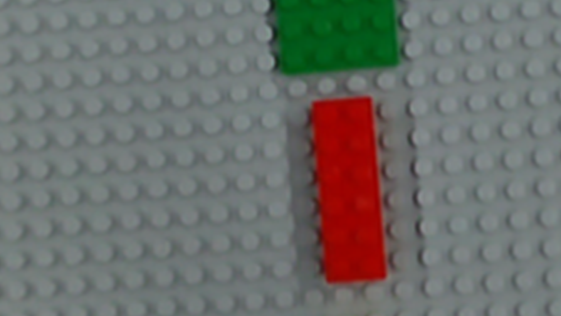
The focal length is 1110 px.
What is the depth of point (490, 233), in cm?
29.3
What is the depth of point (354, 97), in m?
0.290
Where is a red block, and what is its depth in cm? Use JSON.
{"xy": [344, 114], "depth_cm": 28.9}
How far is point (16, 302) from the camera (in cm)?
30.0
